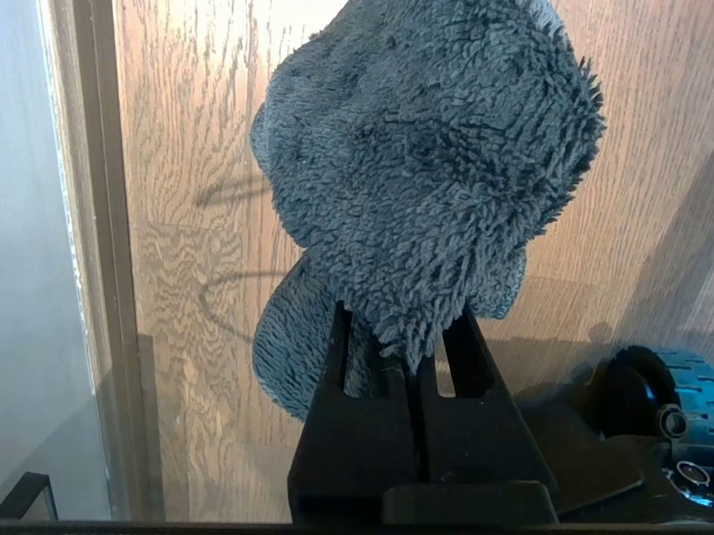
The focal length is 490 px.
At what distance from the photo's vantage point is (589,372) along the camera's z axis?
59.3 centimetres

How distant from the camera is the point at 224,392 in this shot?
2.012ft

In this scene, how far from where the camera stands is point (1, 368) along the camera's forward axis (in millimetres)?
364

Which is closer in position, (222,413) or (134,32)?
(134,32)

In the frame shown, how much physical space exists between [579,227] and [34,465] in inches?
22.53

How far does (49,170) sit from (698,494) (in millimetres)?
565

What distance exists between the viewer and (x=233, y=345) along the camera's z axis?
581 mm

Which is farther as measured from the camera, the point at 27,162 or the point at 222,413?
the point at 222,413

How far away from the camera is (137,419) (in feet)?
2.02

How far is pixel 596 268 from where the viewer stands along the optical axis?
529mm

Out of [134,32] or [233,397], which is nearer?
[134,32]

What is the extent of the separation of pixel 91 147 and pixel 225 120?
0.12 meters

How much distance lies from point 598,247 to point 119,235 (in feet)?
1.65

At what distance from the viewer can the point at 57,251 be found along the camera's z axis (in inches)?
16.45

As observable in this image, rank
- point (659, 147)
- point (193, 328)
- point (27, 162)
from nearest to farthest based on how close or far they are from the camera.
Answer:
point (27, 162), point (659, 147), point (193, 328)

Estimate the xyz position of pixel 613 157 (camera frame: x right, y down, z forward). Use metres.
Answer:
(0.253, -0.109, 0.476)

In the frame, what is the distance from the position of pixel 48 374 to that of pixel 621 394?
22.53 inches

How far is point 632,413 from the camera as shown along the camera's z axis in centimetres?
49.4

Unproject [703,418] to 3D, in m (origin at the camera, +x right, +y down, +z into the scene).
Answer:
(0.317, 0.139, 0.438)

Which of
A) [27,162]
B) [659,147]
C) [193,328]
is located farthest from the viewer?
[193,328]

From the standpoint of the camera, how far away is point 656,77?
44.1 cm

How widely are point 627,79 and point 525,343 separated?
298 mm

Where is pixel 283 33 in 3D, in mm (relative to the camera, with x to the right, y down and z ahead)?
(-65, -207, 430)
